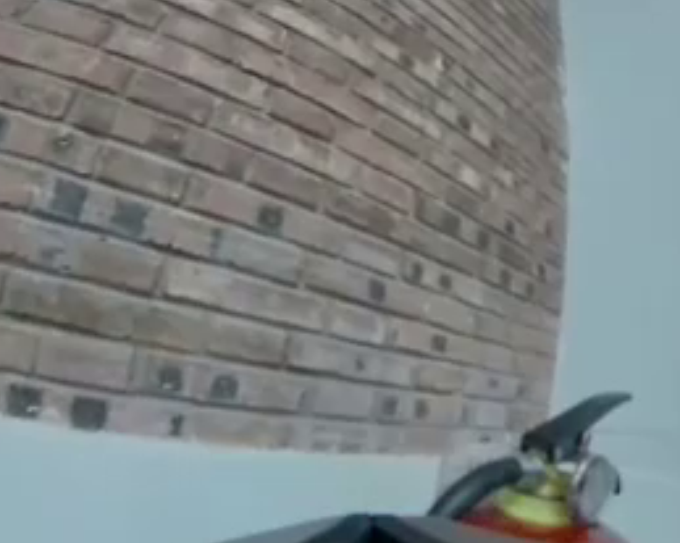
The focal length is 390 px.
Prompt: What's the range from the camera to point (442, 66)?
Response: Roughly 30.4 inches.

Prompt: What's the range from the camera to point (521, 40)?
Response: Roughly 38.2 inches.

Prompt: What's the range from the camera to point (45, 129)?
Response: Roughly 16.0 inches.

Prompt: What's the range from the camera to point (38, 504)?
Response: Roughly 13.1 inches.

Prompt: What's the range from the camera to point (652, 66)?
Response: Roughly 33.7 inches.

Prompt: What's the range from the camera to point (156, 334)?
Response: Roughly 17.6 inches.

